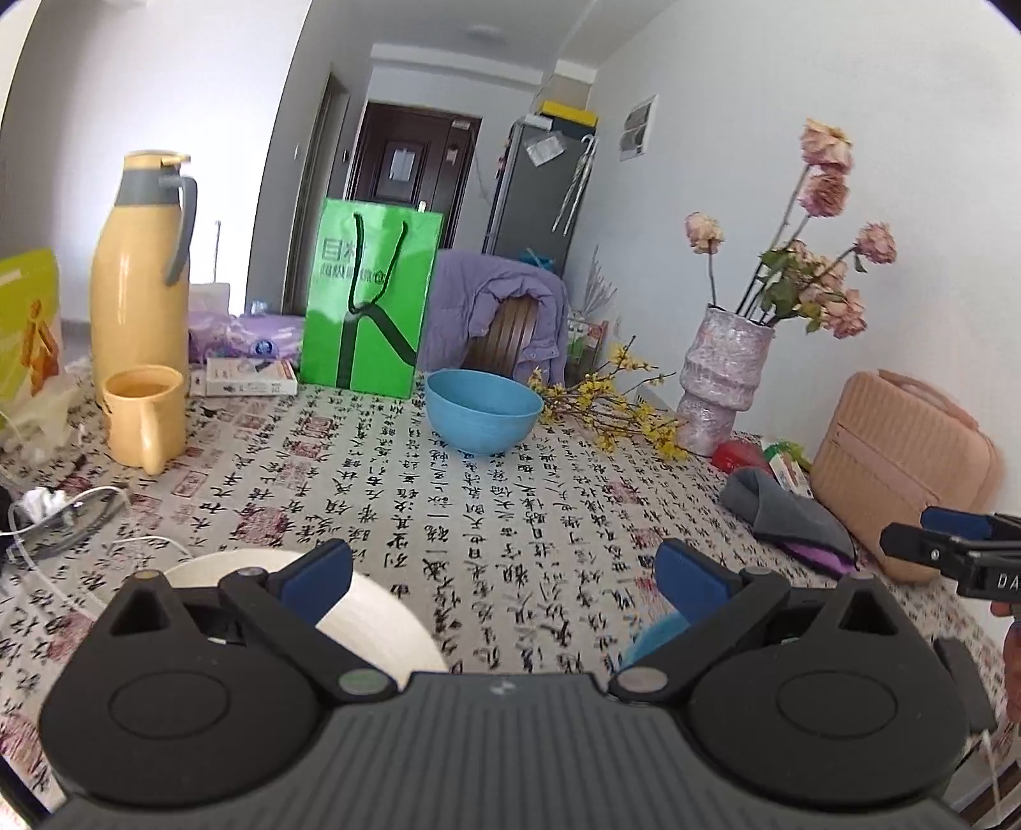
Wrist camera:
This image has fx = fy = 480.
Which one, the yellow cup or the vase, is not the rightmost of the two?

the yellow cup

Suppose the lens is sharp at the distance of the vase. Is the yellow jug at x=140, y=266 blurry from being behind the focus or in front of the focus?

in front of the focus

Would swinging the camera left bring the yellow cup closer to the middle of the image?

yes

In top-left-origin pixel coordinates, is the y of the yellow jug minus the y of the yellow cup negative or positive?

negative

Taking min over x of the image's centre point and the yellow jug, which would be picked, the object or the centre?

the object

If a short strip of tape had to go all the way around its width, which is it less likely to reach around, the yellow cup or the green bag at x=363, y=327?

the green bag

